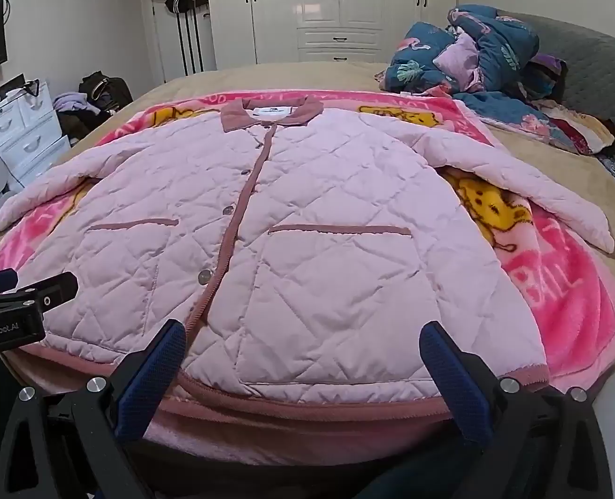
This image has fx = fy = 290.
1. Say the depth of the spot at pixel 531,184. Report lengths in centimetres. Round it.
Roughly 35 cm.
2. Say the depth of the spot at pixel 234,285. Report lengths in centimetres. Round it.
Roughly 24 cm.
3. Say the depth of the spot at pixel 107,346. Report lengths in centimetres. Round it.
Roughly 19 cm.
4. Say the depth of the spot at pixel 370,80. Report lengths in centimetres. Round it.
Roughly 110 cm.
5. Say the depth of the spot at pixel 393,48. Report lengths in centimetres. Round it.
Roughly 222 cm.
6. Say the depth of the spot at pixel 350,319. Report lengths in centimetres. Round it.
Roughly 20 cm.
